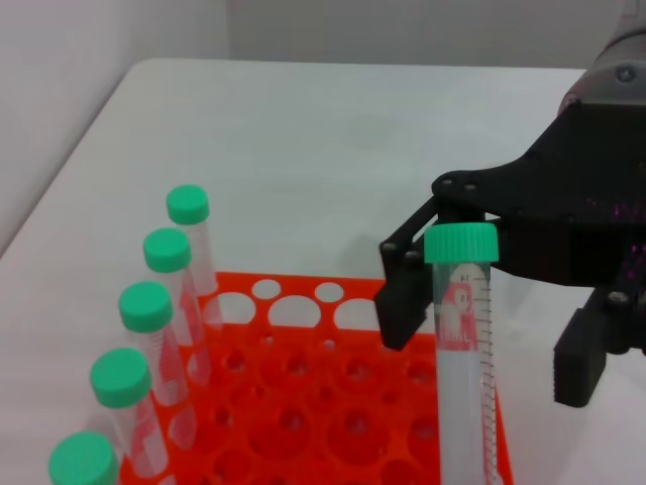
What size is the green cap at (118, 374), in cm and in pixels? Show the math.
Actual span ≈ 2.3 cm
Edge pixels: (111, 350), (129, 405)
Span in the image = √((129 - 111)² + (405 - 350)²) = 58 px
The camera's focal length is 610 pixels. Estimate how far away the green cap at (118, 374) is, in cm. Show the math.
Depth = focal length × actual span / span in the image = 610 × 2.3 / 58 = 24.2 cm
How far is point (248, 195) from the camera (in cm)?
51.4
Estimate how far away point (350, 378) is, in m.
0.341
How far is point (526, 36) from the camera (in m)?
0.994
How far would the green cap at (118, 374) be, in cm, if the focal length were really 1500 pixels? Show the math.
Depth = focal length × actual span / span in the image = 1500 × 2.3 / 58 = 59.5 cm
